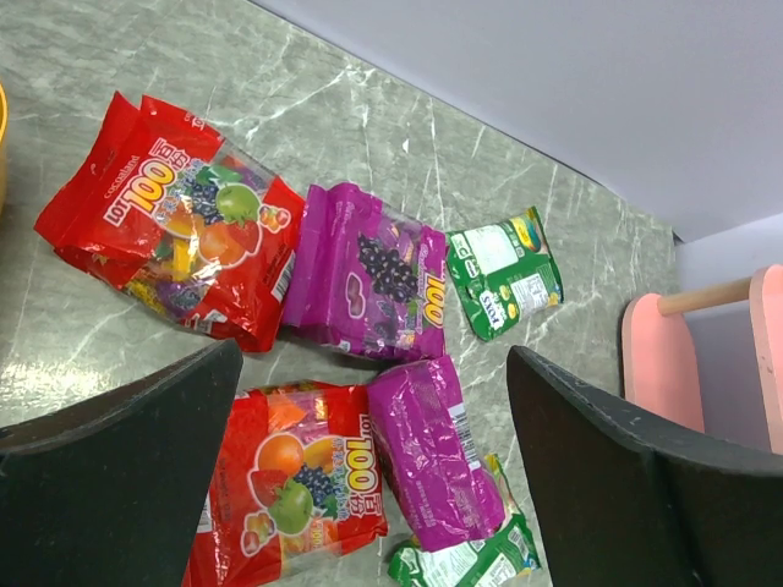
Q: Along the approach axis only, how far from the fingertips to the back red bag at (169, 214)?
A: 187 millimeters
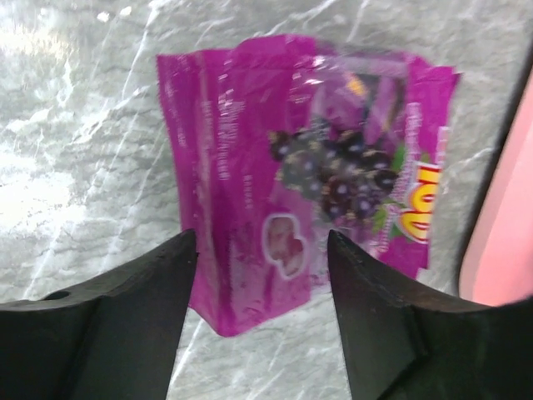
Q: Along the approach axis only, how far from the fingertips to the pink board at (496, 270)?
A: 67 millimeters
